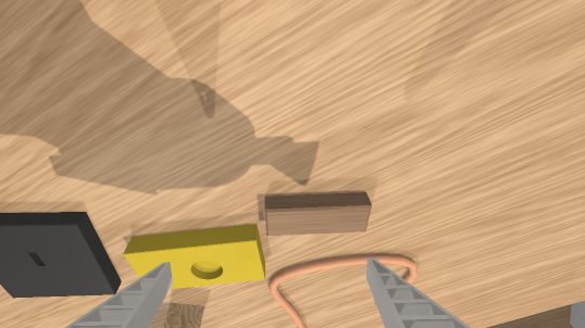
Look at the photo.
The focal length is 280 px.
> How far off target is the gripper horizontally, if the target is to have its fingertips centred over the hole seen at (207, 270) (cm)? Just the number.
7
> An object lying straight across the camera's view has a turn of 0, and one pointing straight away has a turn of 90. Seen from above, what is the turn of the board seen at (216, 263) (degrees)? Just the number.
4
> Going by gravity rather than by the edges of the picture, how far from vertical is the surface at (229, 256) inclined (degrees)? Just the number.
90
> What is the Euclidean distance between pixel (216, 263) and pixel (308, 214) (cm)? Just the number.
8
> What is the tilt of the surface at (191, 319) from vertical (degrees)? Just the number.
0
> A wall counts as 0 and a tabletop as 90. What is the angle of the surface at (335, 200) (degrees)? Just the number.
0
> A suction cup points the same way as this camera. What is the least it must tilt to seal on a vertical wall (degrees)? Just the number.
54
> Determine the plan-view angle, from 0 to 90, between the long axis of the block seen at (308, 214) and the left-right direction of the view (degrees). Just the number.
1
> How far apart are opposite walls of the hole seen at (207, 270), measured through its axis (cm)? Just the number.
2
